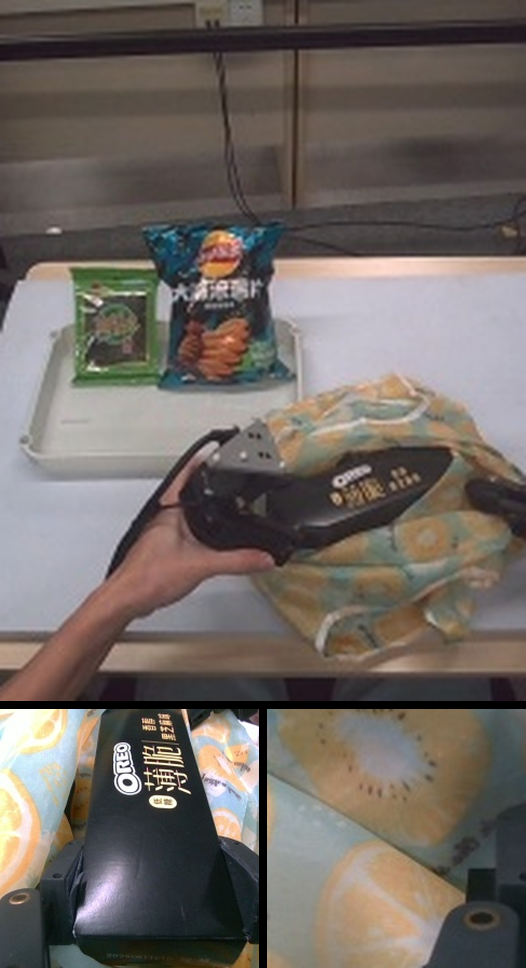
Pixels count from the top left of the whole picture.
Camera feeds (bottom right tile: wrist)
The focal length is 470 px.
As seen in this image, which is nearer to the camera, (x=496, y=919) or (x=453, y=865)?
(x=496, y=919)

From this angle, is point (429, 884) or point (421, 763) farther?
point (421, 763)

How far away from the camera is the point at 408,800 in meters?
0.122

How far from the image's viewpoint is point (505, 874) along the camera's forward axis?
3.03 inches

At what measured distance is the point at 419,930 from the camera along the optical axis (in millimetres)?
81

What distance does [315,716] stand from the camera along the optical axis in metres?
0.098

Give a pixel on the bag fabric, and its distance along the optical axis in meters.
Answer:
(367, 772), 0.101 meters

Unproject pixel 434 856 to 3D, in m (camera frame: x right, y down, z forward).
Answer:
(0.010, 0.004, 0.117)

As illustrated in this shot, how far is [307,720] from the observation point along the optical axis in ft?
0.322

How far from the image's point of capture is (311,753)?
100mm

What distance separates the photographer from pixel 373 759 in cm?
9.9

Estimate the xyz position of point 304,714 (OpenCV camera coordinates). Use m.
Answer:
(-0.018, -0.025, 0.098)

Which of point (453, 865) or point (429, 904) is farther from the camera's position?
point (453, 865)

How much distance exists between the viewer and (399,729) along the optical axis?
9.6 cm

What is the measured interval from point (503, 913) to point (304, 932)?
0.118 feet

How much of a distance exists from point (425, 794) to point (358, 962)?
52mm

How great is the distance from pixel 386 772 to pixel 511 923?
0.163 ft

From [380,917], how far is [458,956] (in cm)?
2.5
